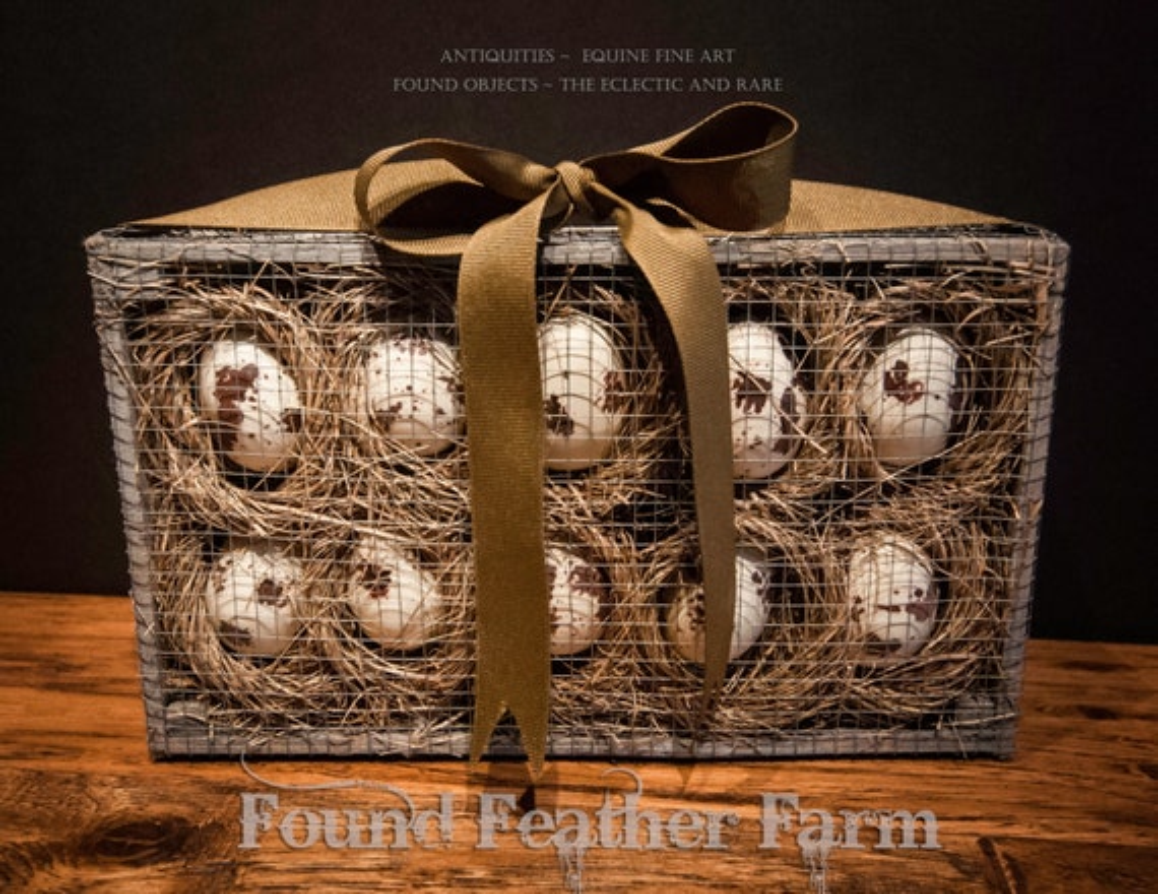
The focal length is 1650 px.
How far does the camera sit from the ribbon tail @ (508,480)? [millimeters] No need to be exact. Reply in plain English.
Looks like 390 millimetres.

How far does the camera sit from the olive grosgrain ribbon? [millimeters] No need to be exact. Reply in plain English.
Looks like 384 millimetres.

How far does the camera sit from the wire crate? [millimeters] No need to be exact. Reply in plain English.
Looks like 407 millimetres.

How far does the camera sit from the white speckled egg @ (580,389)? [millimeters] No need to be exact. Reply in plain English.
Looks like 399 millimetres.

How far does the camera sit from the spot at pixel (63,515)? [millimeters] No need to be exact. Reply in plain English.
Looks like 529 millimetres.

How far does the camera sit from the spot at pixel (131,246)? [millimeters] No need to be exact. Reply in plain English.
Looks like 395 millimetres.

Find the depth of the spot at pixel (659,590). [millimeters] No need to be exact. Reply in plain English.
Estimated at 424 millimetres.

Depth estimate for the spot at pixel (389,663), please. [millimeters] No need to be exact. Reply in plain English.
It's 420 millimetres away.

